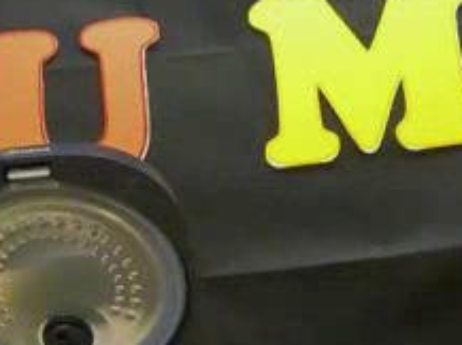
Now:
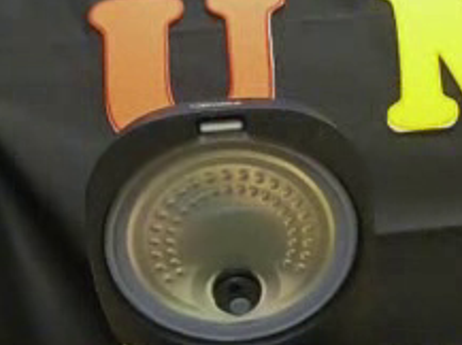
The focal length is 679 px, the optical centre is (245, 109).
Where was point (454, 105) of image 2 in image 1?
[335, 138]
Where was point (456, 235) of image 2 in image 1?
[342, 269]
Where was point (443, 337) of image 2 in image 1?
out of view
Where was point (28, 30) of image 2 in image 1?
out of view
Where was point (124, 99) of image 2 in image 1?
out of view
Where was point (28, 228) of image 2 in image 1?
out of view
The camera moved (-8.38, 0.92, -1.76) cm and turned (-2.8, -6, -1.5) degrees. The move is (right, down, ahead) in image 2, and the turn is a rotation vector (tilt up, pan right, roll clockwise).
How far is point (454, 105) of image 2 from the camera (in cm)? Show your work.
Same point in image 1: (335, 138)
Lens distortion: too large to triangulate
Depth ≈ 102.6 cm
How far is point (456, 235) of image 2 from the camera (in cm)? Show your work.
Same point in image 1: (342, 269)
Lens distortion: too large to triangulate
Depth ≈ 100.1 cm
